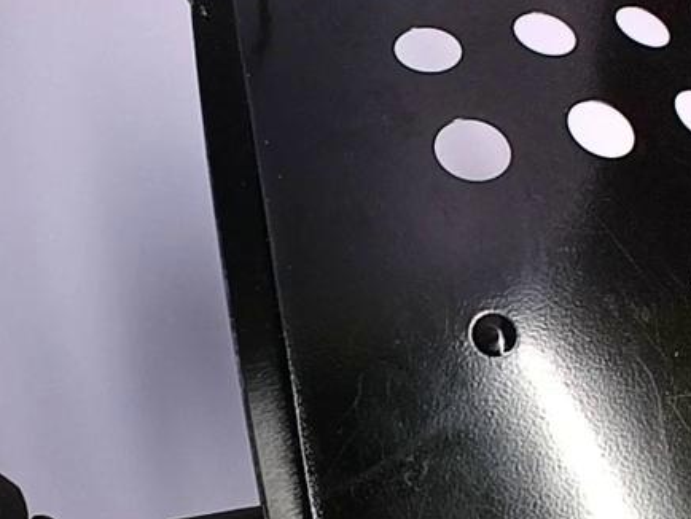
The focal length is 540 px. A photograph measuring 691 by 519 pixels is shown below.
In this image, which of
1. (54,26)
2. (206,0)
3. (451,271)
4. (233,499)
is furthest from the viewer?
(54,26)

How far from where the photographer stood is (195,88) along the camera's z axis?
51.1 cm

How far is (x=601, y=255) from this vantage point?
4.62 inches

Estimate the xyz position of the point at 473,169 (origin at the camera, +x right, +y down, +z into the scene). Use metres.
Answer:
(0.032, -0.022, 0.130)

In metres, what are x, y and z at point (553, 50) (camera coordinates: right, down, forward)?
(0.063, -0.063, 0.147)

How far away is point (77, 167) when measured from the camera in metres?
0.503

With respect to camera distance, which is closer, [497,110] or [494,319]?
[494,319]

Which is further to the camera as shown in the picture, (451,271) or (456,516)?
(451,271)

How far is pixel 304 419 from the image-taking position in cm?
10.6

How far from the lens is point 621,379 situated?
0.104m

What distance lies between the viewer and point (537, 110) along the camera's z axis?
13.7 cm

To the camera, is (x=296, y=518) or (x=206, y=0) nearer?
(x=296, y=518)

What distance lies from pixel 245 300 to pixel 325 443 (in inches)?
1.43

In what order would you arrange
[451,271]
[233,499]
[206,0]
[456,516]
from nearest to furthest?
[456,516] < [451,271] < [206,0] < [233,499]

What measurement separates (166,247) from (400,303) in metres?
0.422

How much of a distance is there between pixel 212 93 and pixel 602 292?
11.5 centimetres

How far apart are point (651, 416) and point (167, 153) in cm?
48.9

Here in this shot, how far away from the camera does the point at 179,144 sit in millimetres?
505

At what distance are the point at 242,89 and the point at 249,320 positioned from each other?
7.0 cm

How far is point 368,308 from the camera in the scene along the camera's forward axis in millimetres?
116

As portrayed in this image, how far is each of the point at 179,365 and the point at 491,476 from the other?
436 millimetres

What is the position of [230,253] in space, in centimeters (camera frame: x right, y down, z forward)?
(-2.7, -0.1, 12.4)

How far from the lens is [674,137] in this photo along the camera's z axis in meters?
0.130
